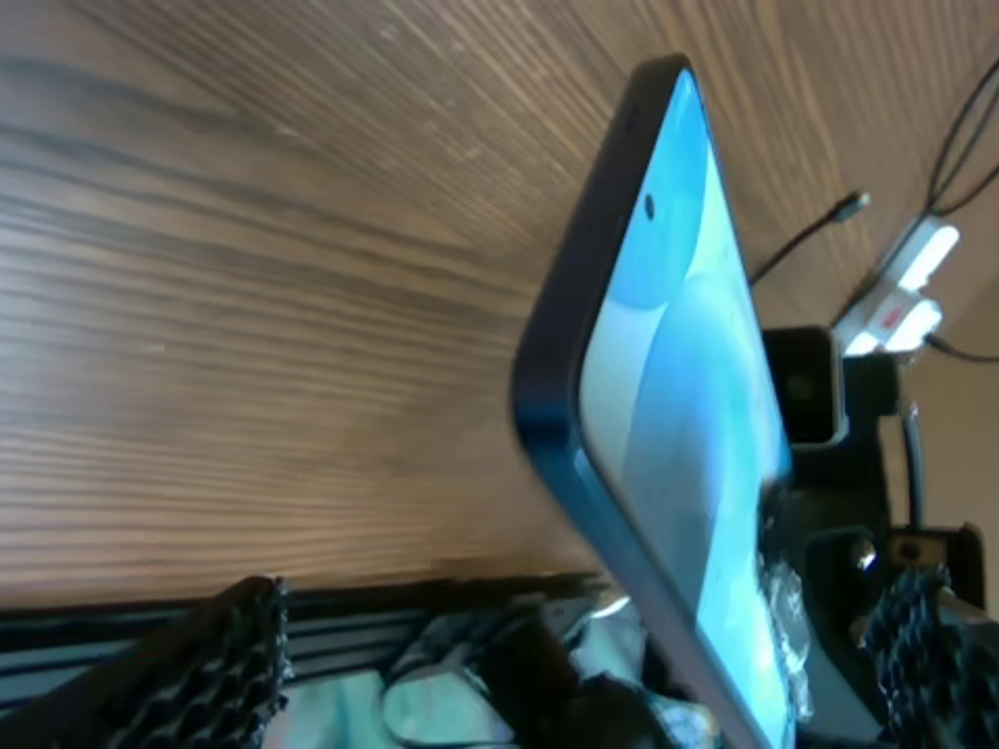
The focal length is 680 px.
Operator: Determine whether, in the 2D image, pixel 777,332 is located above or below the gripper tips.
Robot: above
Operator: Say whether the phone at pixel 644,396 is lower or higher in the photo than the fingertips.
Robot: higher
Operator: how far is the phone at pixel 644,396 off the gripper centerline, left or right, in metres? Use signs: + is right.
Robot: 0.01
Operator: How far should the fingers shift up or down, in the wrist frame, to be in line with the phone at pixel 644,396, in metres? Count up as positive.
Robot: 0.03
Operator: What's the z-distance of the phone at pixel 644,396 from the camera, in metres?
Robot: 0.08
